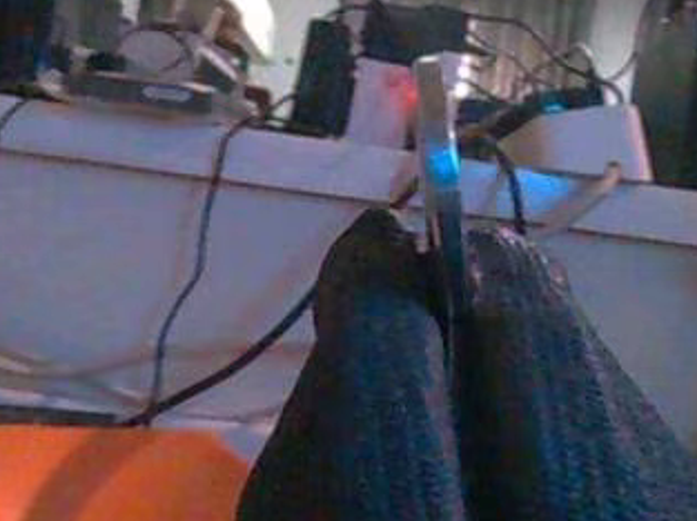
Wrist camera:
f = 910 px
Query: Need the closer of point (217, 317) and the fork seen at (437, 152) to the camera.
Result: fork seen at (437, 152)
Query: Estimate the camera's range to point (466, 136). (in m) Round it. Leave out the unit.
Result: 0.59
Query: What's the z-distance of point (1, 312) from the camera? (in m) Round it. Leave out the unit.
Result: 0.61
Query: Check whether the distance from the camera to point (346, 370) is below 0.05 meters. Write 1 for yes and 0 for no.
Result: 0
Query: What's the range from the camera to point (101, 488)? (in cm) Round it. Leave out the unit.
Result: 48
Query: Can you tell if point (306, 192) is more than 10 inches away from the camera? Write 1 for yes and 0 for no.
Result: 1
